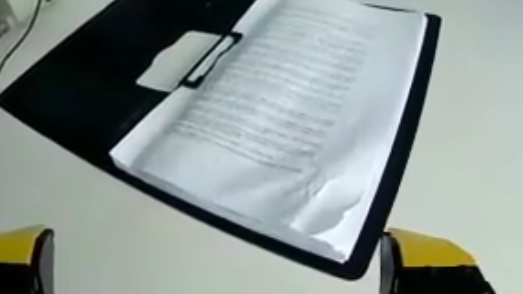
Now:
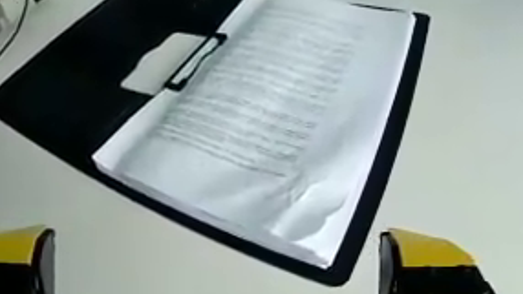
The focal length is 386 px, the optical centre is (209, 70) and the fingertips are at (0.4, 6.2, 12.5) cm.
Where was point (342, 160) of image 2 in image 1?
[357, 157]
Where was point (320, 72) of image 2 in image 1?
[335, 70]
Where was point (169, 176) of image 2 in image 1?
[187, 171]
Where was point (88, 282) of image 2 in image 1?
[103, 276]
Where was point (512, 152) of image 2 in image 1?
[521, 151]
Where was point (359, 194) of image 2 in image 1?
[374, 190]
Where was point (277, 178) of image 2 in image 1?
[294, 174]
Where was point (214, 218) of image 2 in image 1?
[232, 213]
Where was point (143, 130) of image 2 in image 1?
[161, 126]
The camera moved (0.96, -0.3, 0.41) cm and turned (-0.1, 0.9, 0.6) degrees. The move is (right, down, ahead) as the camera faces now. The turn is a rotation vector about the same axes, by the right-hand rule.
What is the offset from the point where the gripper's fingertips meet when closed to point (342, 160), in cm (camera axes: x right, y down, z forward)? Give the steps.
In image 1: (357, 157)
Lens distortion: too large to triangulate
Depth by eye ≈ 26.1 cm
Right of the camera ≈ 9.6 cm
Down from the camera ≈ 6.5 cm
From the fingertips = (right, down, depth) − fingertips = (9.6, 6.5, 26.1) − (0.4, 6.2, 12.5) = (9.2, 0.3, 13.6) cm
Between the fingers? no
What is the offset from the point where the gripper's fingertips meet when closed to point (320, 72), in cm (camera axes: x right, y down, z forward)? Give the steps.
In image 1: (335, 70)
Lens distortion: small
With the camera's turn undone = (335, 70) rotated by (0.1, -0.9, -0.6) degrees = (328, 68)
Parallax in x = 328 − 320 = 8 px, too small to triangulate
Depth by eye ≈ 34.7 cm
Right of the camera ≈ 10.3 cm
Down from the camera ≈ 0.2 cm
From the fingertips = (right, down, depth) − fingertips = (10.3, 0.2, 34.7) − (0.4, 6.2, 12.5) = (9.9, -6.0, 22.2) cm
Between the fingers? no
